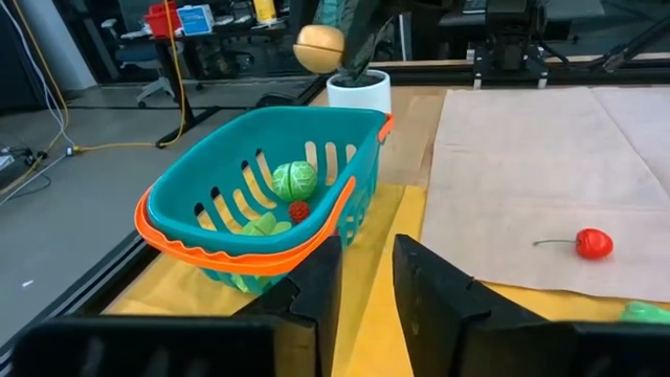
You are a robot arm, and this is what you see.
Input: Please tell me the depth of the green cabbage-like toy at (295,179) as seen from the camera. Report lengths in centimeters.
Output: 37.3 centimetres
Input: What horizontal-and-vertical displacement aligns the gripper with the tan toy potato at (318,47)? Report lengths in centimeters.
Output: Left: 2.7 centimetres; up: 7.2 centimetres
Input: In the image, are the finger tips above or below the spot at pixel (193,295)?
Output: Above
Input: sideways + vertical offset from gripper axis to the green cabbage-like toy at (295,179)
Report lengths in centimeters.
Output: Left: 5.8 centimetres; down: 5.9 centimetres
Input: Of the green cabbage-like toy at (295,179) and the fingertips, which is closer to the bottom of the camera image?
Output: The fingertips
